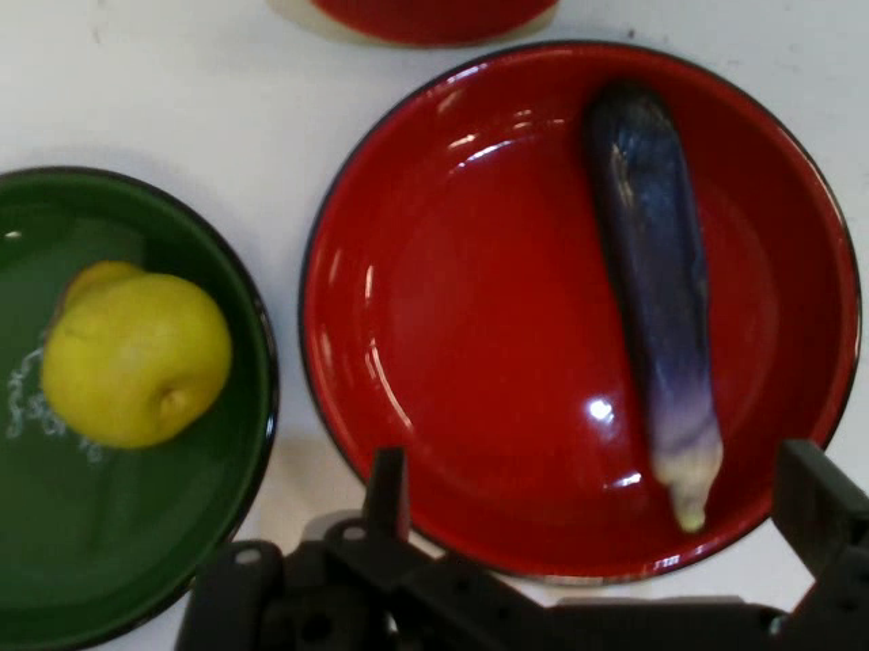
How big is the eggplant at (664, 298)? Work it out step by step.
True size ≈ 19.3 cm
Opposite edges: (619, 81), (707, 501)
Size in the image = √((707 − 619)² + (501 − 81)²) = 429 px
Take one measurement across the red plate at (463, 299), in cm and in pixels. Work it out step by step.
True size ≈ 23.8 cm
Opposite edges: (581, 42), (581, 579)
Size in the image = 579 − 42 = 537 px
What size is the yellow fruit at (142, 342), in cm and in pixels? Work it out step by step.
True size ≈ 7.9 cm
Opposite edges: (108, 447), (165, 274)
Size in the image = √((165 − 108)² + (447 − 274)²) = 182 px
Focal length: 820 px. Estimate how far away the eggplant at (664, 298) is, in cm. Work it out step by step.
Depth = focal length × true size ÷ size in the image = 820 × 19.3 ÷ 429 = 36.9 cm
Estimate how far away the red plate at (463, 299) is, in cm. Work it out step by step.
Depth = focal length × true size ÷ size in the image = 820 × 23.8 ÷ 537 = 36.3 cm
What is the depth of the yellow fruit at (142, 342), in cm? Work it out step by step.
Depth = focal length × true size ÷ size in the image = 820 × 7.9 ÷ 182 = 35.6 cm
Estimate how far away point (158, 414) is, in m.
0.358
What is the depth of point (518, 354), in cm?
38.9
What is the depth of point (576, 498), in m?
0.370
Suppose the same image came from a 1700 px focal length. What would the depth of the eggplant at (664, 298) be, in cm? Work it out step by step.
Depth = focal length × true size ÷ size in the image = 1700 × 19.3 ÷ 429 = 76.5 cm
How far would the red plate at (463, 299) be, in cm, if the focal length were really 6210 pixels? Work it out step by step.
Depth = focal length × true size ÷ size in the image = 6210 × 23.8 ÷ 537 = 275.2 cm
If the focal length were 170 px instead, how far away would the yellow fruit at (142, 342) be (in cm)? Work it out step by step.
Depth = focal length × true size ÷ size in the image = 170 × 7.9 ÷ 182 = 7.4 cm
